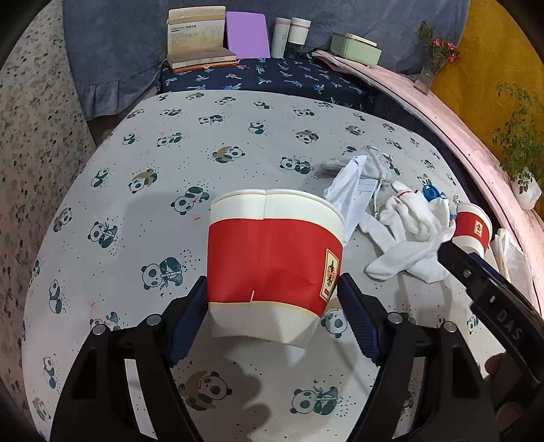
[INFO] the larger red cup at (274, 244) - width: 0.072 m
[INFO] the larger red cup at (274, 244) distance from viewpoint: 0.103 m
